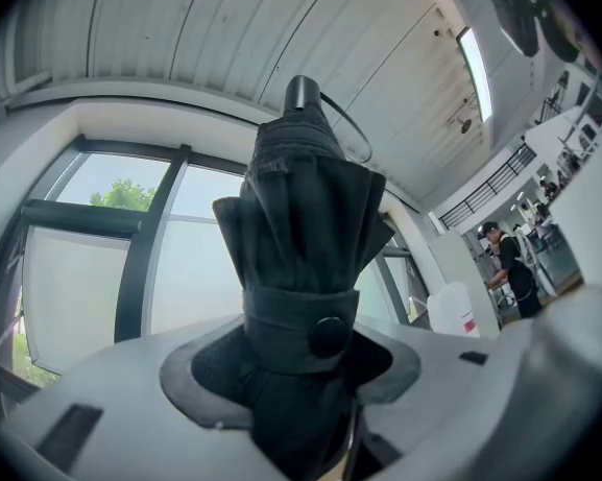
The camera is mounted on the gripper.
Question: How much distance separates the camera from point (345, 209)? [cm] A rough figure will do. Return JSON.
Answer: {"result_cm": 7}

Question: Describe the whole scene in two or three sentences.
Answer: A folded black umbrella stands upright in the centre, held closed by a strap with a round button. Behind it are large dark-framed windows and a pale ribbed ceiling with a bright strip light. On the right, a person in dark clothes and a cap stands in the background, near a railing on an upper level.

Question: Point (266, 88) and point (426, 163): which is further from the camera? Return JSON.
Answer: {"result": "point (426, 163)"}

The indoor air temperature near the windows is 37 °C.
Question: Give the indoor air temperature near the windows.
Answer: 37 °C

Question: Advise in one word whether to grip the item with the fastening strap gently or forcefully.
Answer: Gently

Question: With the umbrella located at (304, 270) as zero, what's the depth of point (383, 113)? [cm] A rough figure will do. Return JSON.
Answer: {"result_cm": 113}

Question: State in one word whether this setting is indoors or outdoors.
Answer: Indoors

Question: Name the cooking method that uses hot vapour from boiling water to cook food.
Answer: Steaming

